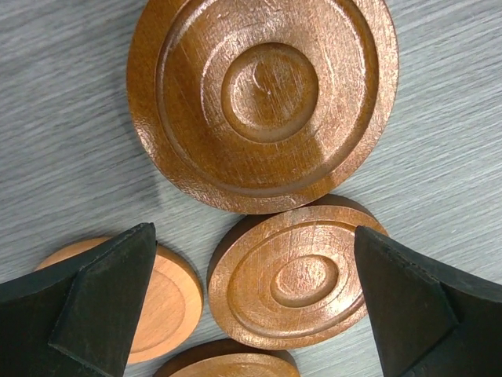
How far is the brown coaster at (263, 80) displaced sideways from the gripper fingers? Use cm. 0.4 cm right.
How much approach distance remains between the fingertips and the brown coaster at (263, 80)? Use cm. 4.0 cm.
